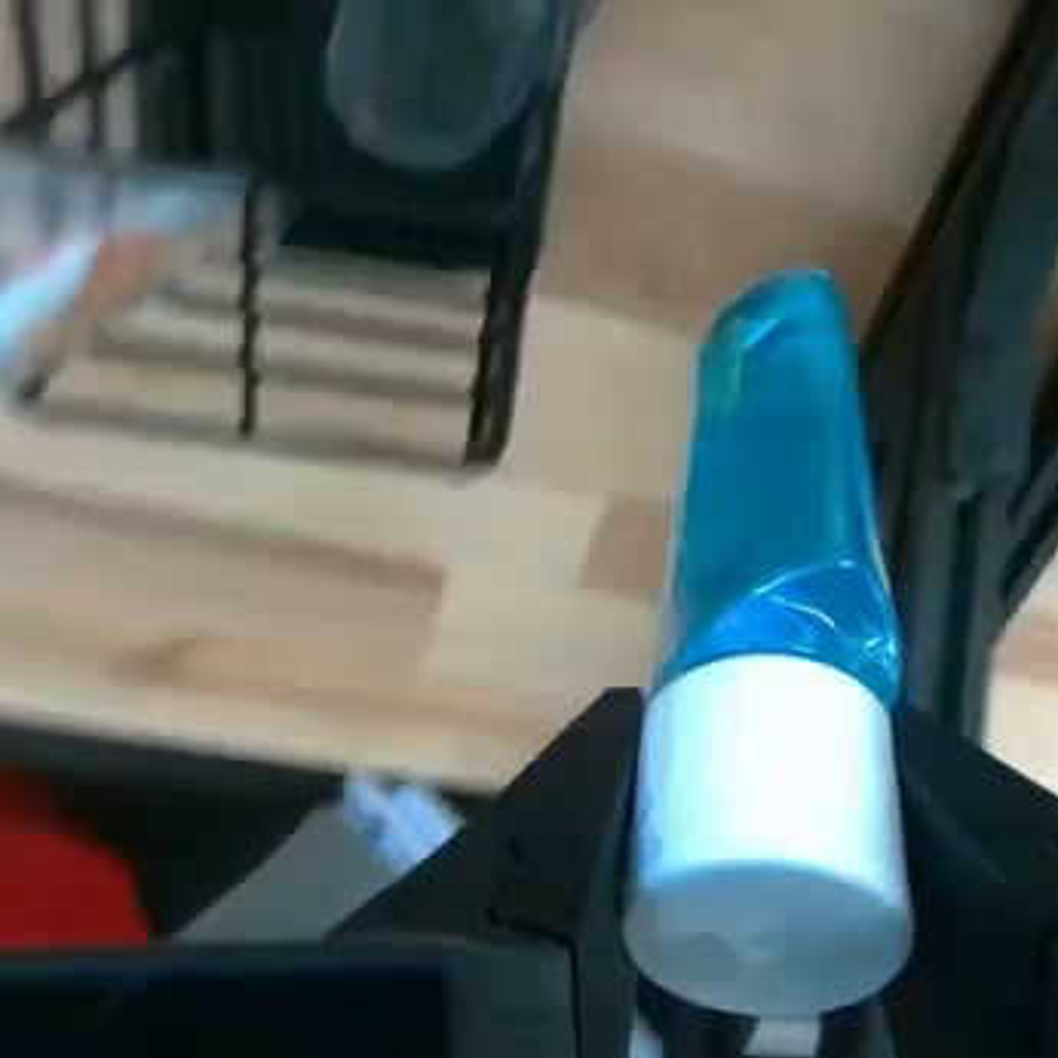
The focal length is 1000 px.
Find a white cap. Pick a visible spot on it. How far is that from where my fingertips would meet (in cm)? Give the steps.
Where the fingertips would meet: pixel (754, 718), depth: about 10.9 cm
White cap: pixel (771, 893), depth: about 7.1 cm
Forward = object depth - fingertip depth = 7.1 - 10.9 = -3.8 cm
Right of the fingertips: about -0.2 cm
Down from the fingertips: about 0.6 cm
Total distance = sqrt(forward^2 + right^2 + down^2) = sqrt((-3.8)^2 + (-0.2)^2 + 0.6^2) = 3.9 cm
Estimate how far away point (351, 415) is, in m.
0.25
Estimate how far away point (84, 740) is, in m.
0.32
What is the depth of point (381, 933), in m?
0.06
